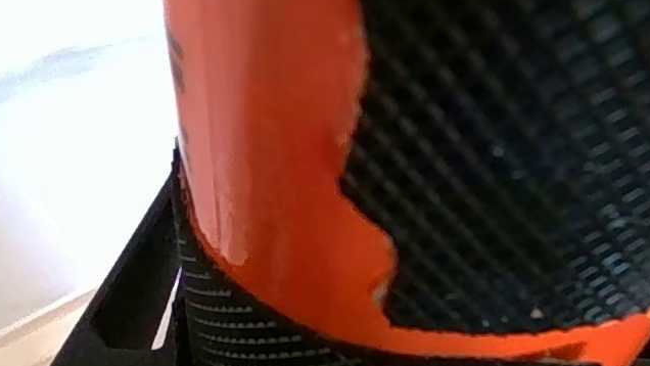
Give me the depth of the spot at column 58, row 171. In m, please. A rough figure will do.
0.44 meters
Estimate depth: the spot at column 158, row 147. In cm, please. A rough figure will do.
48 centimeters
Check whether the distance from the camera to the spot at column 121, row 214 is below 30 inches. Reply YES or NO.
YES
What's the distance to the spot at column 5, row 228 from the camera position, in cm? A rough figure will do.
45 centimeters
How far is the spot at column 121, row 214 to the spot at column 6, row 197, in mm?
90 millimeters
